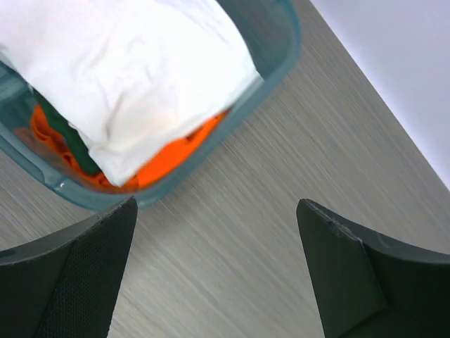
Lateral shift needed to align the end effector with the white cloth at (136, 72)? Answer in a sentence.
To be in line with the white cloth at (136, 72), the fingertips should slide 8.9 centimeters left.

Find the depth of the white cloth at (136, 72). Answer in a sentence.
The white cloth at (136, 72) lies at roughly 29.0 centimeters from the camera.

State the lateral offset of the orange cloth at (176, 153) with respect to the gripper tips. Answer in a sentence.
With respect to the gripper tips, the lateral displacement of the orange cloth at (176, 153) is 4.8 centimeters left.

Along the approach direction, how far is the orange cloth at (176, 153) past the fingertips? Answer in a sentence.
Moving straight along its axis, the tool tip reaches the level of the orange cloth at (176, 153) after 12.0 centimeters.

